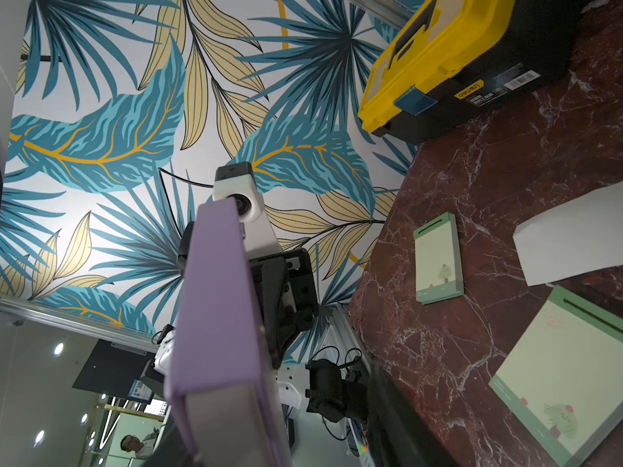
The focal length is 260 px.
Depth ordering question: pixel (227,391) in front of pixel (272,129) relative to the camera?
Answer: Yes.
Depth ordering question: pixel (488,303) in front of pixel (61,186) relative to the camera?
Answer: Yes.
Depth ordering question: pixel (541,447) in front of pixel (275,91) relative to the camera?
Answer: Yes.
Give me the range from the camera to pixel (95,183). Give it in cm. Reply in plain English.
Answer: Pixel (95,183) sits about 63 centimeters away.
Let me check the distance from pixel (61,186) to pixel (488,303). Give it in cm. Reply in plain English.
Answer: Estimated: 94 centimeters.
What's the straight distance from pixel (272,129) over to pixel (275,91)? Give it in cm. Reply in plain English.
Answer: Estimated: 9 centimeters.
